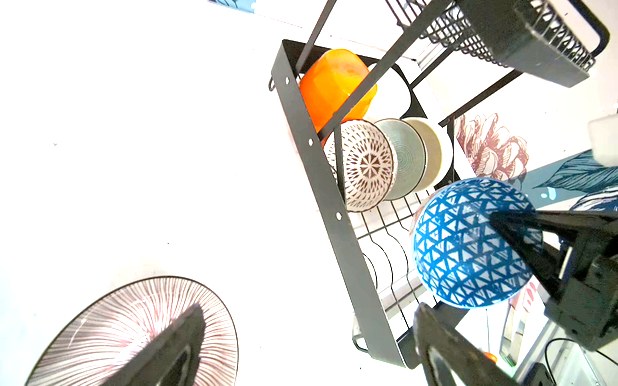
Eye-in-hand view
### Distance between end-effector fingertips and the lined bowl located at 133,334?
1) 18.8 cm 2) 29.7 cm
1

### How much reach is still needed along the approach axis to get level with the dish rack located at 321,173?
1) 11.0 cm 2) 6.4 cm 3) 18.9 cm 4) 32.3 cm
3

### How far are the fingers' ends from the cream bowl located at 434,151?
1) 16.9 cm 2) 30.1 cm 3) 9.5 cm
2

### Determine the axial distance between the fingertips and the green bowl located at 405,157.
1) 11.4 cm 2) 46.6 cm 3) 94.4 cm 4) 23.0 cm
4

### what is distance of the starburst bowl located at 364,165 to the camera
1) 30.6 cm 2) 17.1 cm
1

